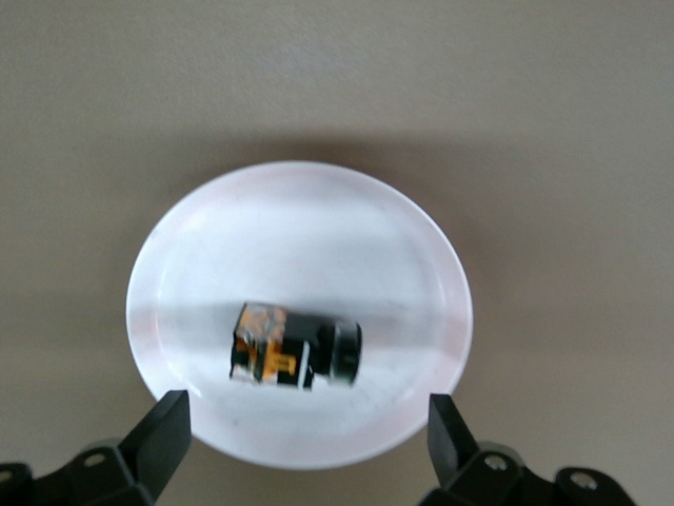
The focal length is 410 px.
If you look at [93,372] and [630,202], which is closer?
[630,202]

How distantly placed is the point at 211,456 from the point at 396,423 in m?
0.12

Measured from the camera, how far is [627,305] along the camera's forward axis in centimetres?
23.9

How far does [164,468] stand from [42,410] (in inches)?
7.20

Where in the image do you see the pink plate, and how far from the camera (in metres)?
(305, 210), 0.214 metres

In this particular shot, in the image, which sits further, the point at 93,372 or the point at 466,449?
the point at 93,372

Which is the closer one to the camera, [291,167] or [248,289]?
[291,167]

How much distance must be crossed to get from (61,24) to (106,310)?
0.15 m

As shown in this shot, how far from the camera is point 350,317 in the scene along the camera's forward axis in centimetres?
23.7

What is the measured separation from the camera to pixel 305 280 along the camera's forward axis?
0.23 meters

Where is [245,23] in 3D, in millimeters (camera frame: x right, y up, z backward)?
(-44, 108, -188)

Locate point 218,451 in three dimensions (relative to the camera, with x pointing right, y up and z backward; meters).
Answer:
(-0.080, -0.130, -0.267)

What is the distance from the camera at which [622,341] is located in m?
0.25

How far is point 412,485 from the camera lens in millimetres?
279

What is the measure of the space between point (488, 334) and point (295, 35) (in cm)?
19.4

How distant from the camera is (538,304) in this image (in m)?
0.24

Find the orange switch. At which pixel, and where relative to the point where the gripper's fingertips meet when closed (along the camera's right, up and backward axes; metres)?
(294, 345), offset (-0.012, 0.014, -0.041)

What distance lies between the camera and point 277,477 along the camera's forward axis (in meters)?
0.27

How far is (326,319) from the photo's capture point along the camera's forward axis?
23.8 centimetres
